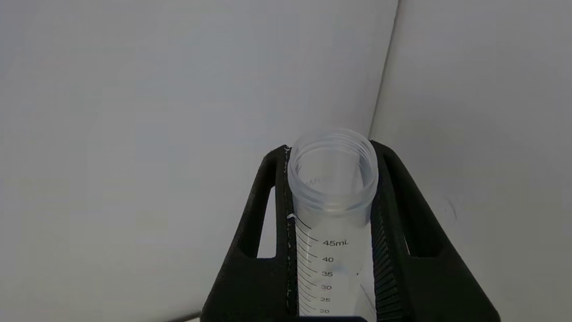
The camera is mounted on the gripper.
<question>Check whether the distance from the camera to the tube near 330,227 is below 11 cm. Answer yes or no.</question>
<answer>no</answer>
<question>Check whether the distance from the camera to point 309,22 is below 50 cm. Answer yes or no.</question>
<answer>yes</answer>
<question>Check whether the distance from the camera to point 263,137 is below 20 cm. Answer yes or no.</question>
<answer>no</answer>
